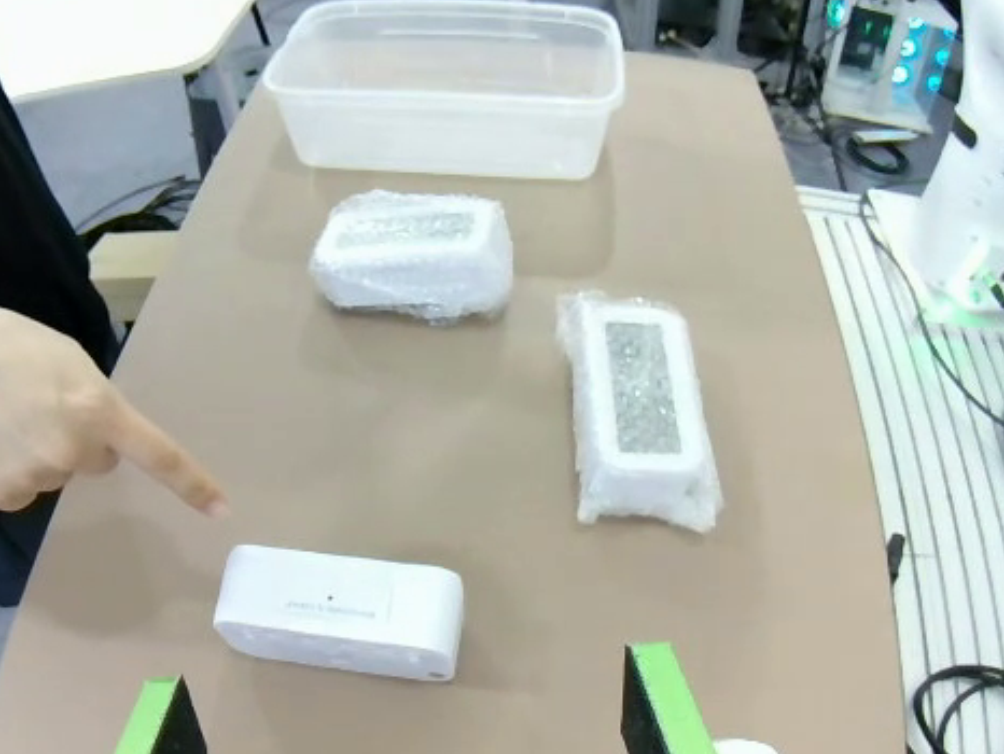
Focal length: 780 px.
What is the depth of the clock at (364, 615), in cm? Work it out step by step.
Actual size ≈ 13.4 cm
Opposite edges: (218, 597), (461, 628)
Size in the image = √((461 - 218)² + (628 - 597)²) = 245 px
Depth = focal length · actual size / size in the image = 780 · 13.4 / 245 = 42.7 cm
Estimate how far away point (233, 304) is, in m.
0.642
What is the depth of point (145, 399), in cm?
59.3
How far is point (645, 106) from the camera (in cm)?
77.3
